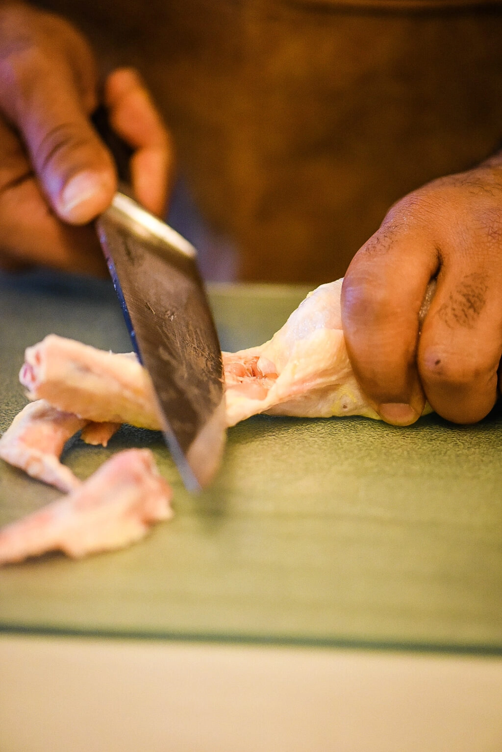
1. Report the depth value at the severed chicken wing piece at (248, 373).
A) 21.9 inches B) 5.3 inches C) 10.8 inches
C
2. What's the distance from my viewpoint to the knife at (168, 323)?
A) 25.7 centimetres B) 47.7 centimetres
A
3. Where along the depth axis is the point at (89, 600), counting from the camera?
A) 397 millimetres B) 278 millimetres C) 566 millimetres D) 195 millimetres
D
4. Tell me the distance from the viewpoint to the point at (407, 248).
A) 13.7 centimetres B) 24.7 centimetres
B
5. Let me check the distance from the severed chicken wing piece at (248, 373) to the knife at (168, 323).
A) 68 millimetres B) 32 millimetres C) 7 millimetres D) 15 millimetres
B
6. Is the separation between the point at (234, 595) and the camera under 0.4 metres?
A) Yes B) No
A
